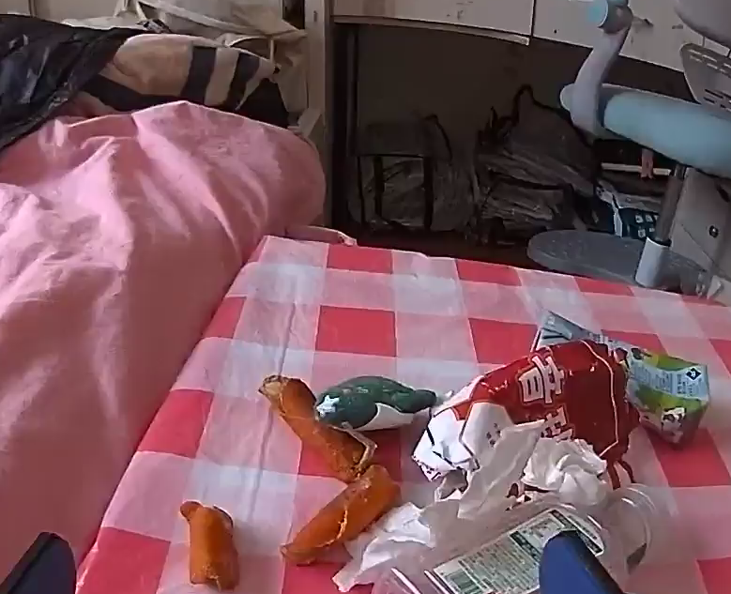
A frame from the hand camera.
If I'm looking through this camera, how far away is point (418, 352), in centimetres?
roughly 40.8 centimetres
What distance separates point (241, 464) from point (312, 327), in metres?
roughly 0.140 metres
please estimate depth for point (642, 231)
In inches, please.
roughly 57.0 inches
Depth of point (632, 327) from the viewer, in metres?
roughly 0.460 metres
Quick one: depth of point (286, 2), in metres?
roughly 1.067 metres
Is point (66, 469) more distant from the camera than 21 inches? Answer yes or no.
no
